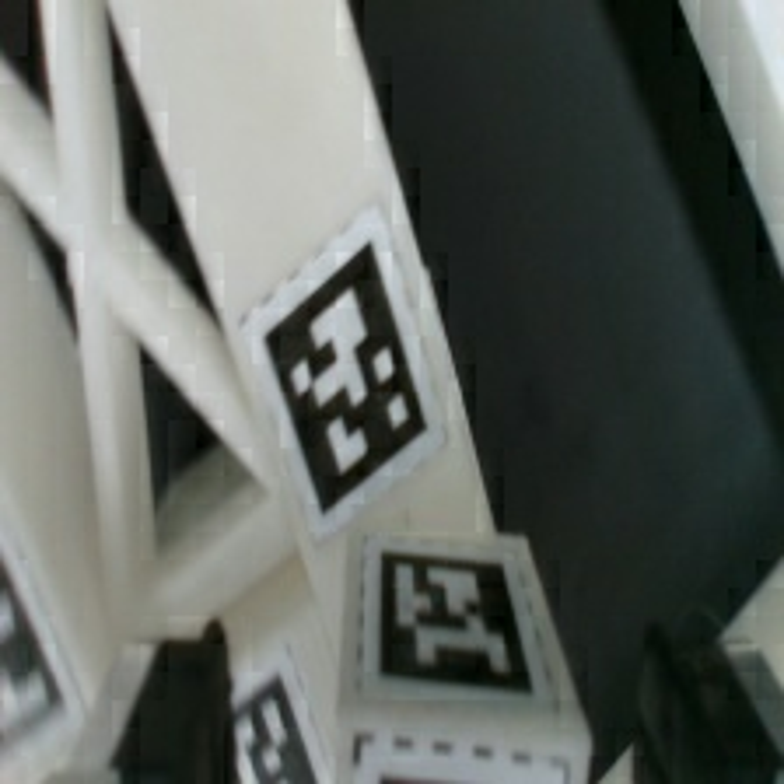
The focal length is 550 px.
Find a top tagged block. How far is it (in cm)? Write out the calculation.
Location: (337, 351)
Edge pixels: (272, 397), (418, 348)
Apparent size = sqrt((418 - 272)**2 + (397 - 348)**2) = 154 px
Actual size ~ 2.5 cm
Depth = focal length * actual size / apparent size = 550 * 2.5 / 154 = 8.9 cm
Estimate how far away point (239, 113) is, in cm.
8.6
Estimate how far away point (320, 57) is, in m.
0.084
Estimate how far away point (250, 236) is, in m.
0.088
